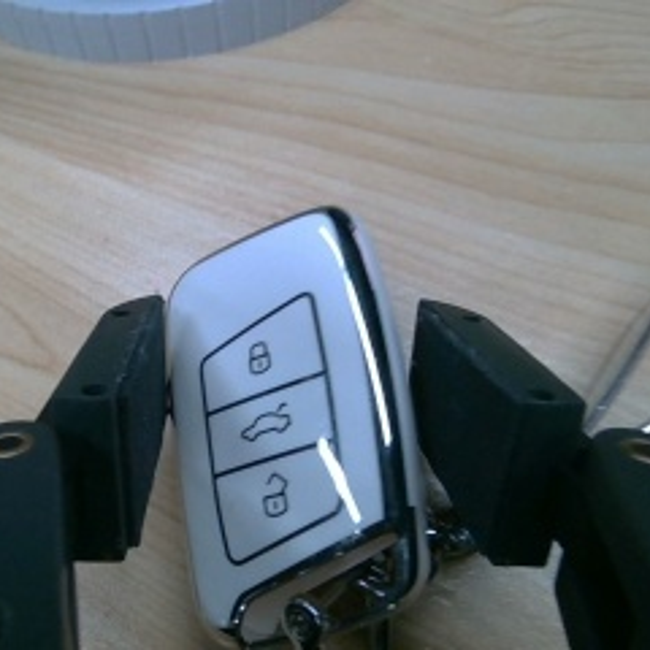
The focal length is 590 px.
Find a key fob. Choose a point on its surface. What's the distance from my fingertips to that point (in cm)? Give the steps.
Where the fingertips would meet: pixel (286, 359), depth: about 11.2 cm
Key fob: pixel (301, 464), depth: about 8.8 cm
Forward = object depth - fingertip depth = 8.8 - 11.2 = -2.4 cm
Right of the fingertips: about 0.0 cm
Down from the fingertips: about 1.4 cm
Total distance = sqrt(forward^2 + right^2 + down^2) = sqrt((-2.4)^2 + 0.0^2 + 1.4^2) = 2.8 cm
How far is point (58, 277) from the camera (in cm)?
13.6
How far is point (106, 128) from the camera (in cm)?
15.9
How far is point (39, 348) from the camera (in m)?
0.13
